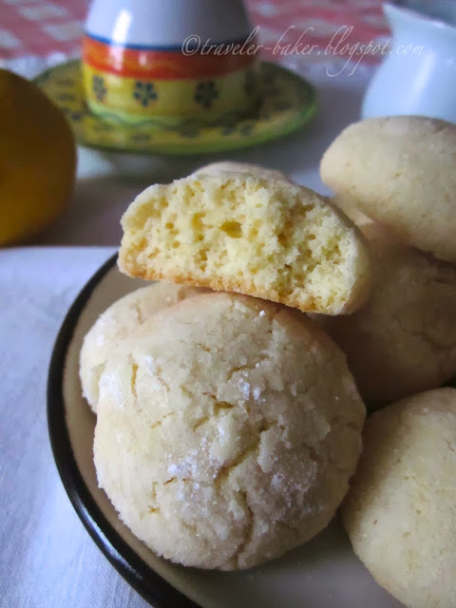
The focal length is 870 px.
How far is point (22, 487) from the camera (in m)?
0.191
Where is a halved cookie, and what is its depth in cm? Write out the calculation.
Location: (248, 241)
Edge pixels: (123, 218), (368, 264)
Size in pixels = √((368 − 123)² + (264 − 218)²) = 249 px
Actual size ≈ 5.0 cm
Distance from the camera = focal length × actual size ÷ size in pixels = 870 × 5.0 ÷ 249 = 17.5 cm
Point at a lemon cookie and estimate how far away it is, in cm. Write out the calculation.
Location: (227, 430)
Edge pixels: (172, 560), (280, 307)
Size in pixels = √((280 − 172)² + (560 − 307)²) = 275 px
Actual size ≈ 5.2 cm
Distance from the camera = focal length × actual size ÷ size in pixels = 870 × 5.2 ÷ 275 = 16.5 cm
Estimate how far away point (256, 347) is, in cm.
17.0
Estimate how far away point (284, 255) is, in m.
0.175
